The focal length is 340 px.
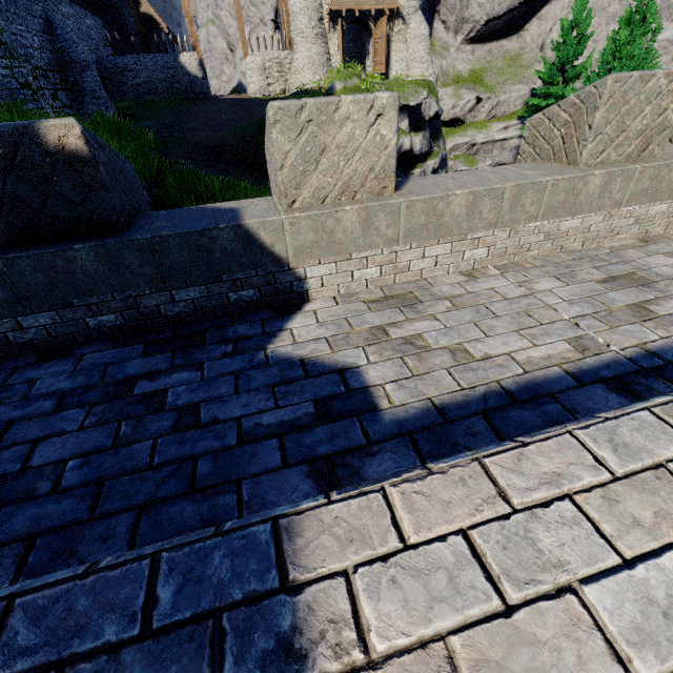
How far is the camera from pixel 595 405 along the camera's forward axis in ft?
8.71

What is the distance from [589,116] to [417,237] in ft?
8.75

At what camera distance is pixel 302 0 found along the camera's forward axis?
25.3 meters

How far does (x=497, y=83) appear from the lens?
32250 millimetres

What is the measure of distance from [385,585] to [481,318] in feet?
10.6

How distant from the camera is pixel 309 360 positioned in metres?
3.29

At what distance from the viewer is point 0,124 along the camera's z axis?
111 inches

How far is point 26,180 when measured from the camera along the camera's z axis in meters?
3.04

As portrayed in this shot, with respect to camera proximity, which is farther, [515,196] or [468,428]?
[515,196]

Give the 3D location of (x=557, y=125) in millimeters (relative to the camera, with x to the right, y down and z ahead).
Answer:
(3050, -2905, 4637)

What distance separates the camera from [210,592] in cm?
95

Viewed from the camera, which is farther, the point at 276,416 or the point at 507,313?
the point at 507,313

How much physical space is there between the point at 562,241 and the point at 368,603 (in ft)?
17.5

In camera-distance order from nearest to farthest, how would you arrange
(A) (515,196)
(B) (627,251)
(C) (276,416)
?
(C) (276,416) < (A) (515,196) < (B) (627,251)

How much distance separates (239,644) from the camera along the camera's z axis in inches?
33.7

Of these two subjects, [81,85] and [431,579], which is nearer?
[431,579]

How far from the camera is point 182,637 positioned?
2.86 ft

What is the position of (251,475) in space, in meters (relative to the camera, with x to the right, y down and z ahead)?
(-0.59, 0.98, 2.36)

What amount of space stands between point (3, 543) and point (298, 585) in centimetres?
234

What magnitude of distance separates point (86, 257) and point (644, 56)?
17731 mm

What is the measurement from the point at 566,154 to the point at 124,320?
237 inches

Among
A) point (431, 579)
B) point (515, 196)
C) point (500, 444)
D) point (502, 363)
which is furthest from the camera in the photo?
point (515, 196)

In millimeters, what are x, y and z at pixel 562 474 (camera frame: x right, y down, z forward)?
(777, 476, 1159)
